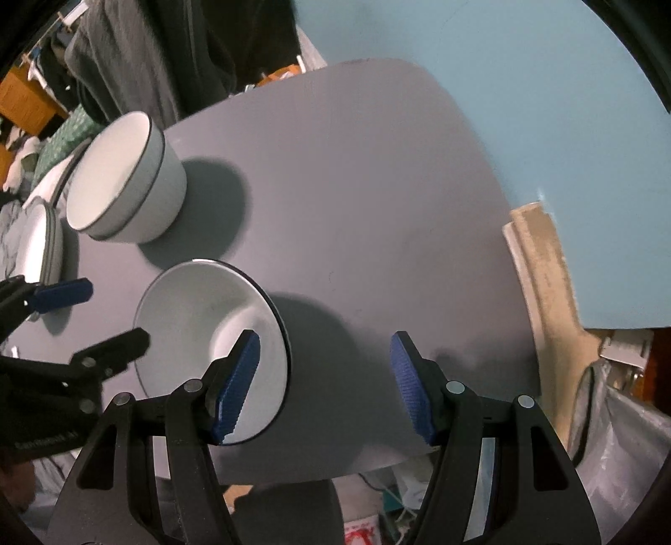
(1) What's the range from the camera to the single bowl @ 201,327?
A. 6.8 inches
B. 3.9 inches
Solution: A
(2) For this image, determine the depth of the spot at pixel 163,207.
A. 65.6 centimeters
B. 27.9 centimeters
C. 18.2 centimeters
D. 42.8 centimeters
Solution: C
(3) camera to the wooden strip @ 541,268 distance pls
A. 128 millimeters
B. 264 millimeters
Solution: A
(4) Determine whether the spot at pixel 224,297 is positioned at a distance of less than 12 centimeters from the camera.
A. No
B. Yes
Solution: A
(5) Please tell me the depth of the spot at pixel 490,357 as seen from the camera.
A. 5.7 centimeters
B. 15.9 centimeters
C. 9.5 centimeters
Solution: B
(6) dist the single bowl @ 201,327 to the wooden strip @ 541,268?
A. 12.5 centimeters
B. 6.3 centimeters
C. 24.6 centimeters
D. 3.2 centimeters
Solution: C
